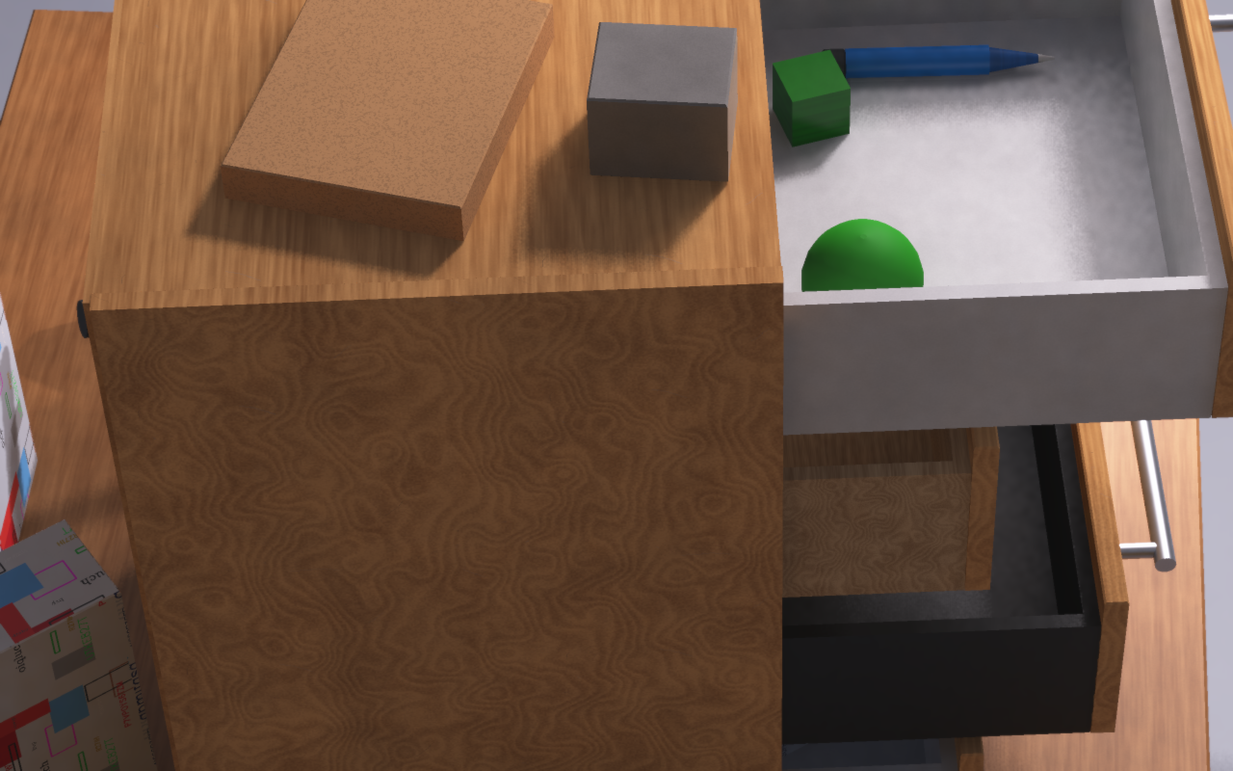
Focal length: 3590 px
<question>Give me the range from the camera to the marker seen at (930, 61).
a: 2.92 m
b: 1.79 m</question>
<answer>b</answer>
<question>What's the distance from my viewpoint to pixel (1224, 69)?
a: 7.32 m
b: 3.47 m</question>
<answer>b</answer>
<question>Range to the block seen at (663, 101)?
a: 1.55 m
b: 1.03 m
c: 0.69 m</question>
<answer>a</answer>
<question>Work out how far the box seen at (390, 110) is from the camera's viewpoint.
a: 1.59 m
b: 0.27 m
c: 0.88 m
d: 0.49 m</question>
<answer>a</answer>
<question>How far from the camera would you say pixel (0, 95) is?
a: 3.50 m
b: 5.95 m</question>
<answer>a</answer>
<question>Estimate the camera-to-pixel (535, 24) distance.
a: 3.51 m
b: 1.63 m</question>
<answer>b</answer>
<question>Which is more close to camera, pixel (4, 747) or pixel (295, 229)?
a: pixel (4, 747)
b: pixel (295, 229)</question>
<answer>b</answer>
